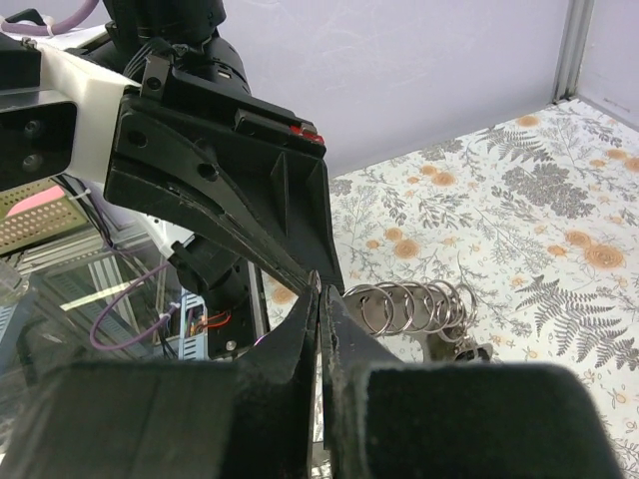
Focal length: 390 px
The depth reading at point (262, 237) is 18 centimeters.
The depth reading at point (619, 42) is 69 centimeters.
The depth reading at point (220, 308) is 58 centimeters.
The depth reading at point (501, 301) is 51 centimeters.
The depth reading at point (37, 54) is 17 centimeters.
